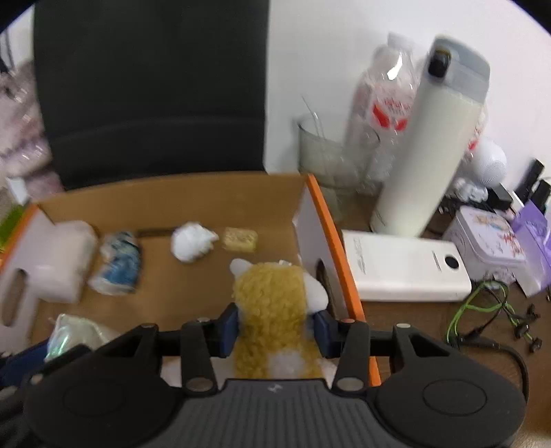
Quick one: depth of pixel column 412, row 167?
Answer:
8.0 inches
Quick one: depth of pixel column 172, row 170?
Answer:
9.0 inches
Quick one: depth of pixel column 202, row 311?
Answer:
8.3 inches
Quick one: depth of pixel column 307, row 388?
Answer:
2.2 inches
